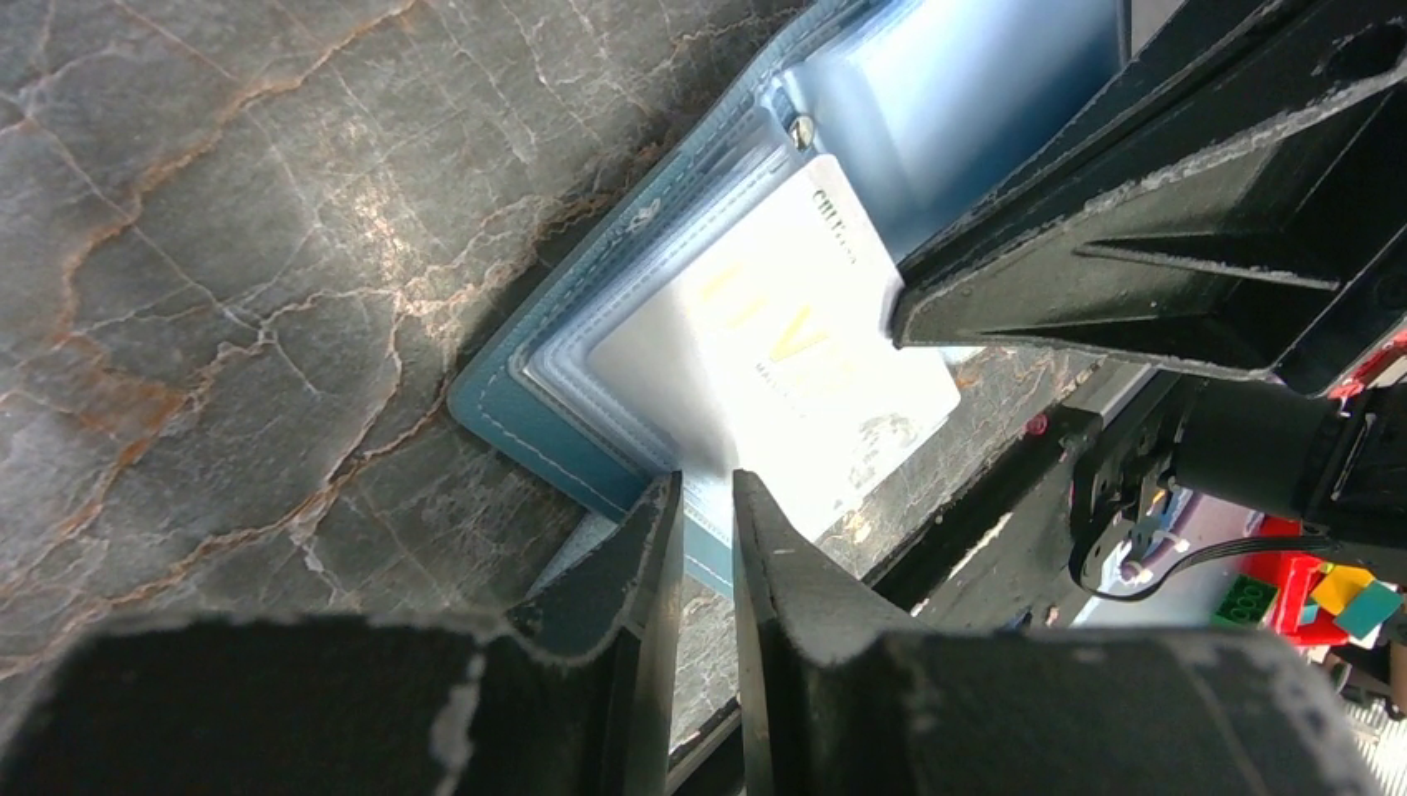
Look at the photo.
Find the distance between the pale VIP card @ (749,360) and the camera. 13.8 centimeters or so.
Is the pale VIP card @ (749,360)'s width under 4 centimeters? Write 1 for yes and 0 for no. 0
